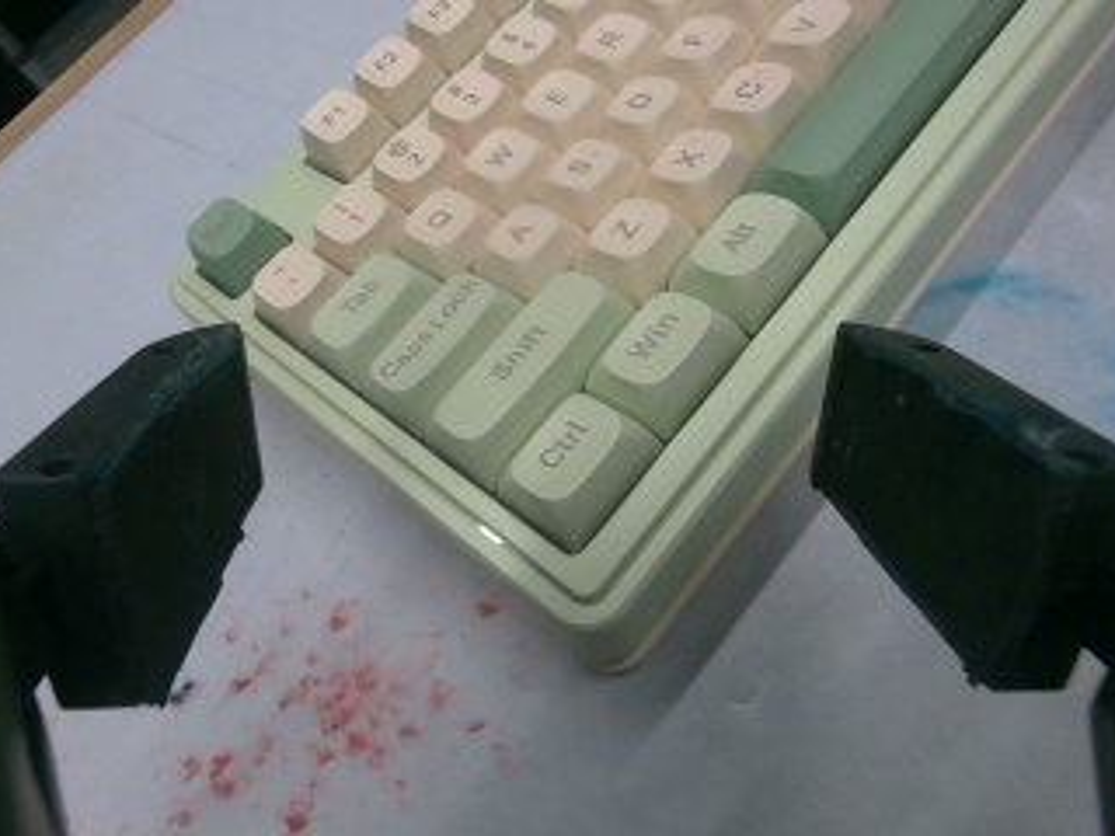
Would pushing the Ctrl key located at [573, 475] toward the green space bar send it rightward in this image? yes
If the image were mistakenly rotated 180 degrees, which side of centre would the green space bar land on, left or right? left
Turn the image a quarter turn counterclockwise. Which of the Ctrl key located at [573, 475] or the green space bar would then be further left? the green space bar
